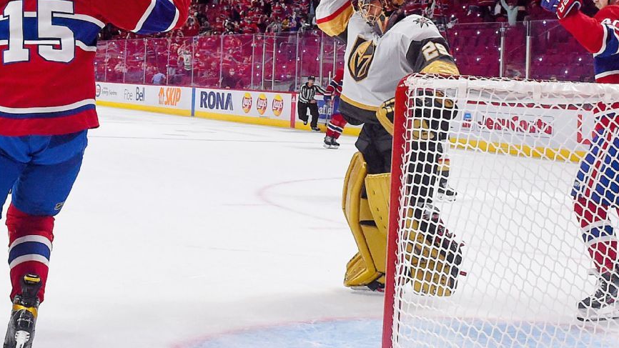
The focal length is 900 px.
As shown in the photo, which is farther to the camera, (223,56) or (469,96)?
(223,56)

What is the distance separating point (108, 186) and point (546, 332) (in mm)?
3922

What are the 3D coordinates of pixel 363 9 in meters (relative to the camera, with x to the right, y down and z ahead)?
(0.19, -0.58, 3.18)

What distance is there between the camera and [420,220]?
2247mm

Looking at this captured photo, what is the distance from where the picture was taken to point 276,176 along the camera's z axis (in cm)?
670

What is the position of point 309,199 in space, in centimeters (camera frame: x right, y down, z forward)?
(0, 15, 555)

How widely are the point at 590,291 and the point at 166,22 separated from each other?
1.32 m

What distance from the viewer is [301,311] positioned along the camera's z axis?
2871mm

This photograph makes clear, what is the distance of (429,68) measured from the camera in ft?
9.34

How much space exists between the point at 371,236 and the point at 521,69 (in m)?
6.04

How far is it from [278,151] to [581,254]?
645 cm

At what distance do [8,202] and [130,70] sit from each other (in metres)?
12.3

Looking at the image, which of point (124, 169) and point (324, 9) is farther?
point (124, 169)

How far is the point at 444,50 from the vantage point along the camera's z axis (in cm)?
292

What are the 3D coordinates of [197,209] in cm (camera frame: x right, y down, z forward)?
(-61, 19, 490)

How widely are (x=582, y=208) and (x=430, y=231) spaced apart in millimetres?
577

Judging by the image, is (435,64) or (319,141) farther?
(319,141)

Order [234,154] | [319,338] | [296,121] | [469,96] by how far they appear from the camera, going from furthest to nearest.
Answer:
[296,121] > [234,154] > [319,338] > [469,96]

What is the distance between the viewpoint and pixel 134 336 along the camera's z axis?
8.36 ft

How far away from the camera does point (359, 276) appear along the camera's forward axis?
315 cm

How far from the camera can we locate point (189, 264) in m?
3.51

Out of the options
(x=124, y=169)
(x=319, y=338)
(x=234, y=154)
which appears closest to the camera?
(x=319, y=338)

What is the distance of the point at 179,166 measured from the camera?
7101 mm
